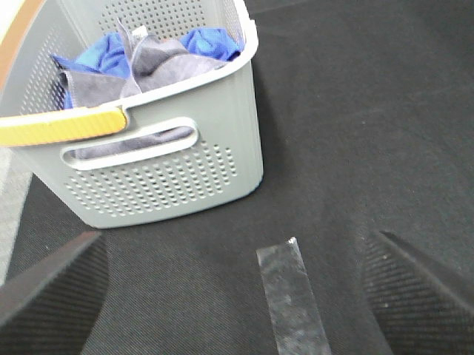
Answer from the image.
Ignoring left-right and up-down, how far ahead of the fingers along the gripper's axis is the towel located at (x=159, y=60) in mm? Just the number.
372
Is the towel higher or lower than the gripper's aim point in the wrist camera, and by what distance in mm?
up: 28
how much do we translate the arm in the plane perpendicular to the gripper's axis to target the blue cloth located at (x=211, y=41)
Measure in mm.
left: 27, up: 48
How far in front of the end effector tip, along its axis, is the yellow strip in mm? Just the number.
180
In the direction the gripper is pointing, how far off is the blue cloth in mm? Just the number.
433
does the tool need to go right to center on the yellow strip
no
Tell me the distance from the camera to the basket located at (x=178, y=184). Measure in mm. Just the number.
381
